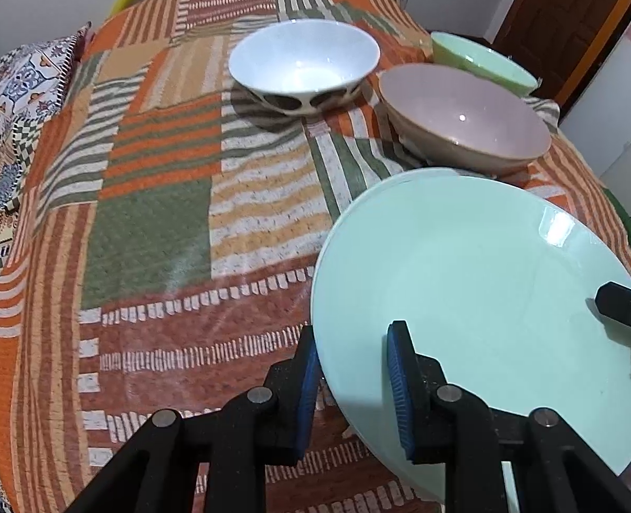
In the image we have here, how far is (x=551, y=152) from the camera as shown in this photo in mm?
259

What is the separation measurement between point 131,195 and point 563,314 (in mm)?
311

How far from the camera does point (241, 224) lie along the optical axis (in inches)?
8.40

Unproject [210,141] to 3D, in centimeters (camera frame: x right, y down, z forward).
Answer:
(-9.6, -10.0, 26.4)

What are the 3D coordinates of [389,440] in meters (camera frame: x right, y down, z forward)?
(0.022, 0.060, 0.091)

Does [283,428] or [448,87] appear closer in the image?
[283,428]

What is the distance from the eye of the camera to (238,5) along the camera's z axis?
0.470 m

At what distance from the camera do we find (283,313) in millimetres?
188

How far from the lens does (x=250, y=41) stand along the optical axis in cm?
27.7

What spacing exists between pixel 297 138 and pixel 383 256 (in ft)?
0.516

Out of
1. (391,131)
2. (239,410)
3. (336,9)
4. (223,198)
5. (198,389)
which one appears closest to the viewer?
(239,410)

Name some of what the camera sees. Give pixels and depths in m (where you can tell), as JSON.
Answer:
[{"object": "green bowl", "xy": [482, 61]}, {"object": "striped orange patchwork cloth", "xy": [157, 205], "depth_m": 0.230}, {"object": "mint-green plate", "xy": [477, 290], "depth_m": 0.136}, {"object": "beige-pink bowl", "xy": [466, 121], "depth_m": 0.264}]

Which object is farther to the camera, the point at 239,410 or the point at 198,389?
the point at 198,389

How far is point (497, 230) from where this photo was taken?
5.95 inches

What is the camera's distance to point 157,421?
6.6cm

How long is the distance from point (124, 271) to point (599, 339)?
0.298 m

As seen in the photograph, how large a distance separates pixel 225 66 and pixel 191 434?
37.5 centimetres

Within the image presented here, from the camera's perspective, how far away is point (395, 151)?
0.821ft
